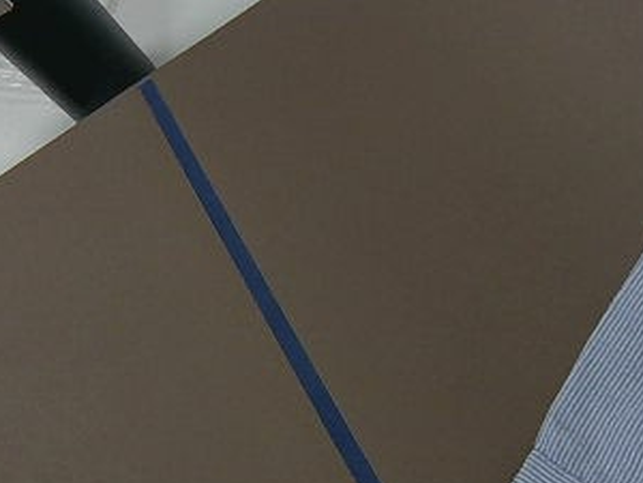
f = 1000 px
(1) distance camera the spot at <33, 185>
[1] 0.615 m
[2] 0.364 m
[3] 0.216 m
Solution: 1
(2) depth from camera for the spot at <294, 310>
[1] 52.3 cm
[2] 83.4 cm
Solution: 1
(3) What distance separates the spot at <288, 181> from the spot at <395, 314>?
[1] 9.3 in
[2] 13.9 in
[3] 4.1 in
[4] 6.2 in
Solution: 3
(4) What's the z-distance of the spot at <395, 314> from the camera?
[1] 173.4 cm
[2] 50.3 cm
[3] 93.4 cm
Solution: 2
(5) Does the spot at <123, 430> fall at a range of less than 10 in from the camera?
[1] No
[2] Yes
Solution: 1
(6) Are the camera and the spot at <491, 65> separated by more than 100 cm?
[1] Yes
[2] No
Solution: 2
